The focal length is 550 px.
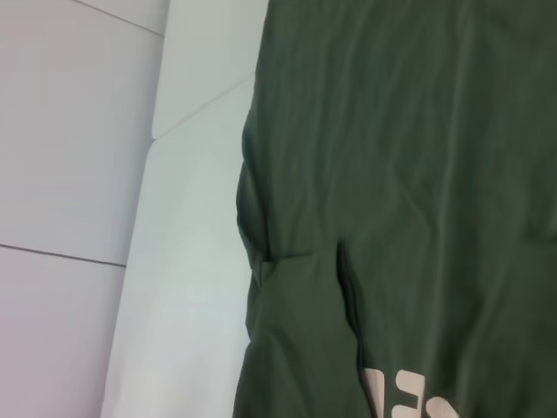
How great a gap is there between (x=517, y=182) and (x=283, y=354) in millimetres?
220

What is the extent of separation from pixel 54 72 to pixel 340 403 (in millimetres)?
701

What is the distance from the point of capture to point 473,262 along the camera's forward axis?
0.985ft

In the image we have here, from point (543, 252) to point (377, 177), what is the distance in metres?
0.142

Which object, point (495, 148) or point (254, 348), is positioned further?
point (254, 348)

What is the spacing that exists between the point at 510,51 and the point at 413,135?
78 mm

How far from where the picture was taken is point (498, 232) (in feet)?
0.952

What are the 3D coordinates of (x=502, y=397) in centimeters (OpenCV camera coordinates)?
(10.6, 8.9, 26.3)

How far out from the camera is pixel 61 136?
0.849m

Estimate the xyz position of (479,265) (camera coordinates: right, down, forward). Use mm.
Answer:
(108, 30, 296)

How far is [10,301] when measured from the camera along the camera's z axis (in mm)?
788

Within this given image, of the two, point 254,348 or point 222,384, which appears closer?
point 254,348

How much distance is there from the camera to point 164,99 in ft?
2.838

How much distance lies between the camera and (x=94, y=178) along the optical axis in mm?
869

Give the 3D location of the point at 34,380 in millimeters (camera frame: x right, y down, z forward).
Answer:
(-345, 243, 794)

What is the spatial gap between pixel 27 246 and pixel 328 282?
569mm

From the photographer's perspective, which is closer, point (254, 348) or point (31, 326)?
point (254, 348)

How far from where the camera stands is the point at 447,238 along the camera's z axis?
31.5cm

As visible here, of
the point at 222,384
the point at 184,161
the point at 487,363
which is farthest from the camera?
the point at 184,161

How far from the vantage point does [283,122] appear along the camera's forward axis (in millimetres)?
513

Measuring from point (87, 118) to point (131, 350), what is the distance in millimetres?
365

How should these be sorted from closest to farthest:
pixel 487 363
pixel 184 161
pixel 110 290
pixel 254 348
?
pixel 487 363 → pixel 254 348 → pixel 184 161 → pixel 110 290

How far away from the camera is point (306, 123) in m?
0.481
